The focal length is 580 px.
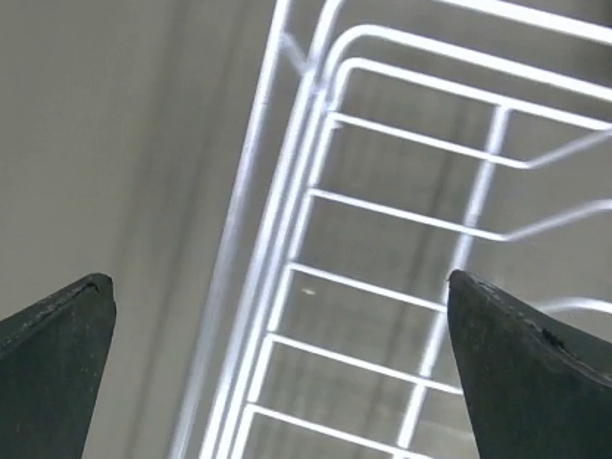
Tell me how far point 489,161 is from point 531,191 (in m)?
0.022

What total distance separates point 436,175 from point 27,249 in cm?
17.8

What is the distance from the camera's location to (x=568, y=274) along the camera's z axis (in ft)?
0.804

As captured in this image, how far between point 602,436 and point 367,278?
6.54 inches

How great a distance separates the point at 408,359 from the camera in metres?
0.249

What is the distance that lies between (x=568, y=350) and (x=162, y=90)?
0.192 meters

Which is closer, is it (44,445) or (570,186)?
(44,445)

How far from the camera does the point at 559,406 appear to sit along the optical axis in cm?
9.2

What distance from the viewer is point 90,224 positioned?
0.797ft

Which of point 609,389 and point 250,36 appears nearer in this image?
point 609,389

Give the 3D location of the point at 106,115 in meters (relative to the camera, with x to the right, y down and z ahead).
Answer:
(-0.085, -0.048, 0.238)

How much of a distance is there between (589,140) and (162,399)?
0.691 feet

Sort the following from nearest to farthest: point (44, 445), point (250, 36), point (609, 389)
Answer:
point (609, 389)
point (44, 445)
point (250, 36)

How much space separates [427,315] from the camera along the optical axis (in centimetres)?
24.7

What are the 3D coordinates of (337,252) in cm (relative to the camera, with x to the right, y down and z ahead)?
(1.3, 0.9, 24.4)

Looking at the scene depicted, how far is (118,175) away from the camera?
24.1cm

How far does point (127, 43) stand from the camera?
235 mm

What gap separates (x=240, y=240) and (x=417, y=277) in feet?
0.249

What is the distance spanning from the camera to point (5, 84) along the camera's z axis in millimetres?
237

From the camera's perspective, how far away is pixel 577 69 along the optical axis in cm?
23.6

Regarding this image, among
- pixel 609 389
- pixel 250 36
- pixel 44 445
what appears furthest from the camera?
pixel 250 36

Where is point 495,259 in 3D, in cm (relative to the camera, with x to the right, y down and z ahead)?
(7.9, 1.2, 24.5)
